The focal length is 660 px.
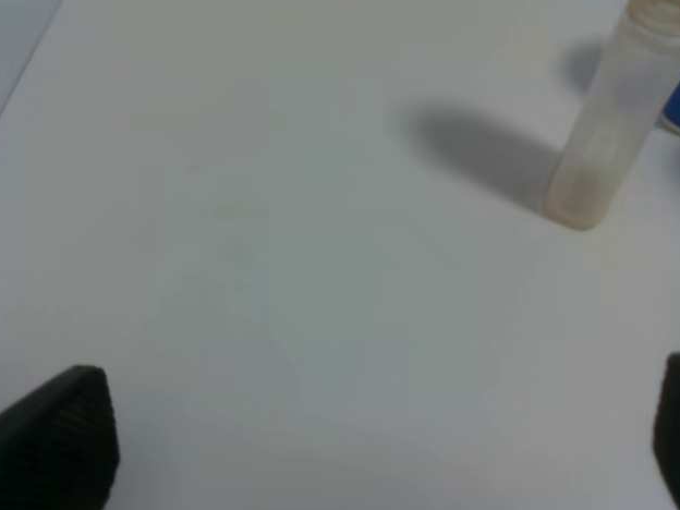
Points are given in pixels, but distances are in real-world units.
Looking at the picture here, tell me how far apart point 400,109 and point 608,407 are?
261mm

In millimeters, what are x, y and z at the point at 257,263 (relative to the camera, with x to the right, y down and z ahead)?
(-51, 5, 408)

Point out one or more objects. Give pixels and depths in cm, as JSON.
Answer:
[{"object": "bottle", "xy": [611, 122], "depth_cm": 37.3}]

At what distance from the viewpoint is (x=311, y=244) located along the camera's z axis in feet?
1.374

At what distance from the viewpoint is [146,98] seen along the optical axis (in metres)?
0.498

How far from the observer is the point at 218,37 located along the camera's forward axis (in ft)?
1.799

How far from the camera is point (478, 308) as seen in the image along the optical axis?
0.394m

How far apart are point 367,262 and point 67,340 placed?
178mm

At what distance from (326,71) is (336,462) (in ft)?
1.040

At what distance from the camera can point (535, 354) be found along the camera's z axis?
0.377m

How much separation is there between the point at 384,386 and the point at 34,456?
27.4 centimetres

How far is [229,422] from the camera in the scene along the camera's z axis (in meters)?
0.343

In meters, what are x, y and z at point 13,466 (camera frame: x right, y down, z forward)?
(-0.045, 0.029, 0.092)

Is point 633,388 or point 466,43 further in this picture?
point 466,43

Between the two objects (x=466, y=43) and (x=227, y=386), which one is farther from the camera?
(x=466, y=43)

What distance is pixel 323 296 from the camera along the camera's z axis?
394mm

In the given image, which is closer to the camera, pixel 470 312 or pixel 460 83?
pixel 470 312

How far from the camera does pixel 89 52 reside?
0.528 m
